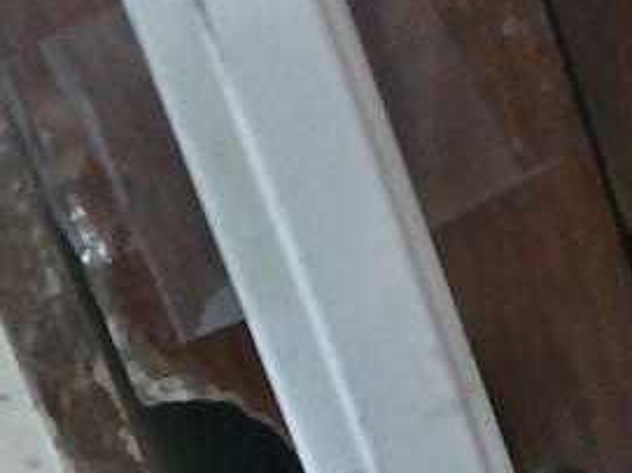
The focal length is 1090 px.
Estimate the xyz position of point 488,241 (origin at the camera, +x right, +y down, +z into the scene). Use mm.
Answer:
(27, 1, 167)

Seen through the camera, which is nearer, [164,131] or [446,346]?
[446,346]

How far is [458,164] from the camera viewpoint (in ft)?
0.543

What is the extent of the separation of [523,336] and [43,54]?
8.3cm

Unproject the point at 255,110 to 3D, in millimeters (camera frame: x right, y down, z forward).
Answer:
(-8, -16, 140)

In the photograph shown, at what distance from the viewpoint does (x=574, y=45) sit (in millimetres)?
165

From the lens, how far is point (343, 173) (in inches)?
5.49

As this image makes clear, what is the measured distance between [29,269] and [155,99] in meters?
0.031

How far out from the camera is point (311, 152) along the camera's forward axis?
0.139 meters

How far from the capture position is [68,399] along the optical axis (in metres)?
0.166

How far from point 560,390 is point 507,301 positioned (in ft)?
0.055

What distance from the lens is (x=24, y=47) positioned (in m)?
0.161

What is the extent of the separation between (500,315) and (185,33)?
0.208ft

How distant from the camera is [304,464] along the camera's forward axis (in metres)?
0.173

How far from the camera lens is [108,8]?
0.161 meters

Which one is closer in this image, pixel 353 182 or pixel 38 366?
pixel 353 182

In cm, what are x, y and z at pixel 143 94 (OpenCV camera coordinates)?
(-2.5, -2.1, 16.2)

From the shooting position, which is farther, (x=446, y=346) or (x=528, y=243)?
(x=528, y=243)

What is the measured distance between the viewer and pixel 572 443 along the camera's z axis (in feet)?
0.560

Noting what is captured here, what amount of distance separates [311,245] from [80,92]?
4.6 cm

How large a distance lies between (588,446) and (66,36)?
0.333 ft
